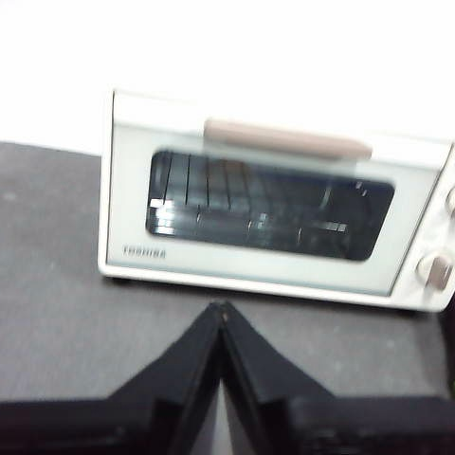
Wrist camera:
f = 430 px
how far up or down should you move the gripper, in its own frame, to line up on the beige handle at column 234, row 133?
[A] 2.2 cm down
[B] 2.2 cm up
B
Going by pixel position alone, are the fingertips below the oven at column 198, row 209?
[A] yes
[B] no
A
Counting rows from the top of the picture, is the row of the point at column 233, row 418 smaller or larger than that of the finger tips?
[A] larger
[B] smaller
A
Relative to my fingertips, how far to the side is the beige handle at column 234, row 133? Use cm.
1.1 cm right
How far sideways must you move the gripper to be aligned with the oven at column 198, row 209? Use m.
0.020 m left
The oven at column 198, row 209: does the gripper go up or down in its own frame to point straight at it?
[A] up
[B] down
B
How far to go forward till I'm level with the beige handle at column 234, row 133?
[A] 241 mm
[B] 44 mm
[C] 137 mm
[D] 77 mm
A
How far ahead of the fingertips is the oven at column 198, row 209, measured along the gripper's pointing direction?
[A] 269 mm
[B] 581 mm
A
